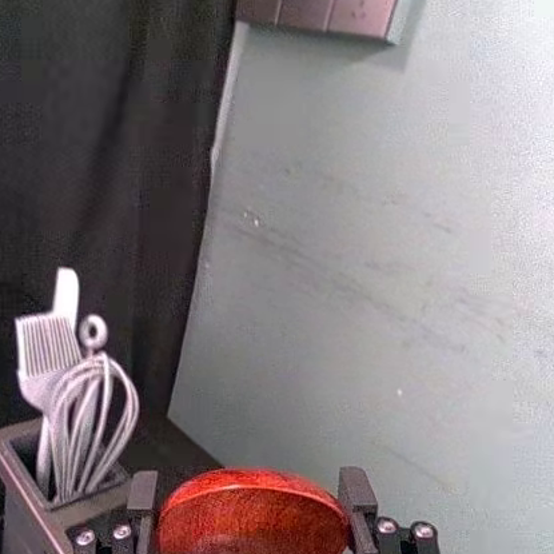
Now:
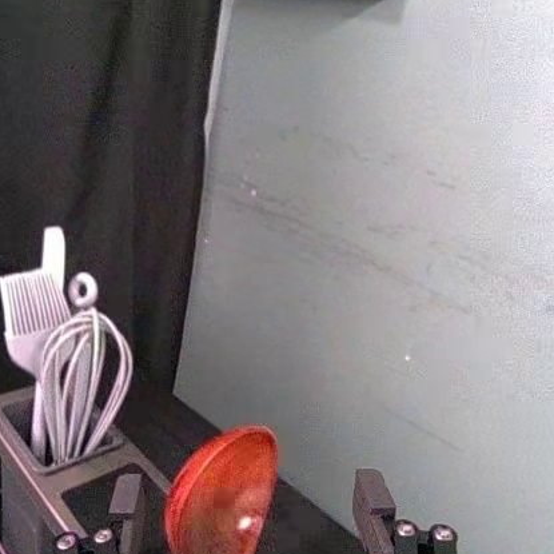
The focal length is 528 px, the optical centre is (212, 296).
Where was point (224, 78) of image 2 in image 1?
[233, 110]
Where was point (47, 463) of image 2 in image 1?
[51, 497]
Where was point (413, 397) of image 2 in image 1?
[404, 431]
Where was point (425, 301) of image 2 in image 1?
[419, 338]
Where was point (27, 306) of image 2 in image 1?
[41, 347]
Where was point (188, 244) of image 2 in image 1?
[190, 270]
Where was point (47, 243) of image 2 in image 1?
[60, 284]
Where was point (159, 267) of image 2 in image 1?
[160, 290]
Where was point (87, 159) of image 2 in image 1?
[95, 183]
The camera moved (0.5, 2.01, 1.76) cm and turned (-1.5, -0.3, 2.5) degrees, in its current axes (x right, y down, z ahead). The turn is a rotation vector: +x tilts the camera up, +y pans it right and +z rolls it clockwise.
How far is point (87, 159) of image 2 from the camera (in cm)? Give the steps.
Same point in image 1: (95, 183)
Lens distortion: small
Corrected for the turn = (95, 183) rotated by (1.5, 0.3, -2.5) degrees = (92, 174)
Disparity in y = 174 - 159 = 15 px
Pixels from centre = 174 - 296 = -122 px
Depth = (focal length · move down - pixels from centre · move ahead) / disparity = (528 · 2.01 - (-122) · 1.76) / 15 = (1061.28 - (-214.72)) / 15 = 1276 / 15 = 85.1 cm
